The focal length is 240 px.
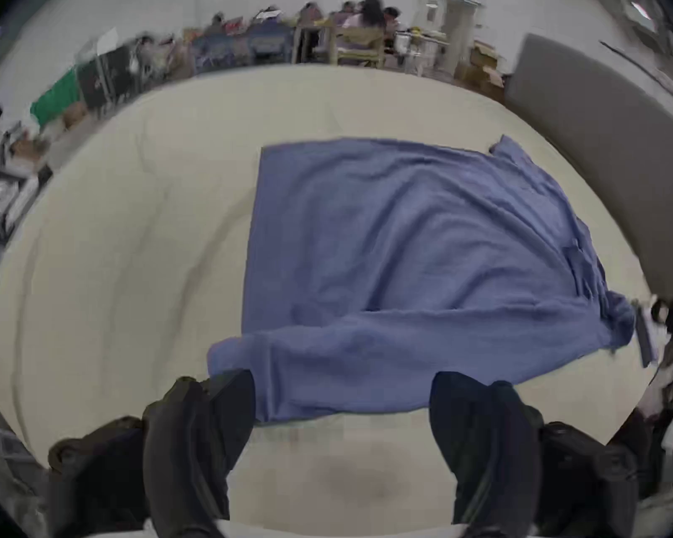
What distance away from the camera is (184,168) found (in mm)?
338

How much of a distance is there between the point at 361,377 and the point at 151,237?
305mm

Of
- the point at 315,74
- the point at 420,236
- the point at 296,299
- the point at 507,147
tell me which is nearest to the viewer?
the point at 296,299

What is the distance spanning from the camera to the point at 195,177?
32.3cm

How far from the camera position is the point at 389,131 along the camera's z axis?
17.32 inches

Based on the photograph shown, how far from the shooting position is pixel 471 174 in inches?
14.75

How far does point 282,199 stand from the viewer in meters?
0.295

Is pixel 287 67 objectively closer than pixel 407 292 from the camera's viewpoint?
No

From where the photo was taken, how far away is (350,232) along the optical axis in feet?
0.893

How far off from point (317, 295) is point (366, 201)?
149 millimetres

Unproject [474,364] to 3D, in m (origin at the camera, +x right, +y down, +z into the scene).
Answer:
(0.137, 0.096, 0.201)

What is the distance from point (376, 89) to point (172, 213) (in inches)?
28.71

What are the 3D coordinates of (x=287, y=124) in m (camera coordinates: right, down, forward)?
(-0.104, -0.298, 0.430)

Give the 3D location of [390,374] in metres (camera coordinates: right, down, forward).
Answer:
(0.047, 0.093, 0.194)

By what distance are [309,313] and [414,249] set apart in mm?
138

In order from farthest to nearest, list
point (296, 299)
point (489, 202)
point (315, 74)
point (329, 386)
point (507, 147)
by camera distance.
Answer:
point (315, 74) → point (507, 147) → point (489, 202) → point (296, 299) → point (329, 386)

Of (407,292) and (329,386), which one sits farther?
(407,292)

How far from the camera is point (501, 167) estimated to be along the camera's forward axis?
40.0 centimetres

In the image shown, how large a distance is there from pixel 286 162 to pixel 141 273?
0.258 metres

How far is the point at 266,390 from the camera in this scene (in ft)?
0.584

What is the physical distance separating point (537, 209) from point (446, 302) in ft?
1.125

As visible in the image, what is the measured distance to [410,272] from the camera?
247 millimetres

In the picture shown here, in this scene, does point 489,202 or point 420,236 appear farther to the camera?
point 489,202
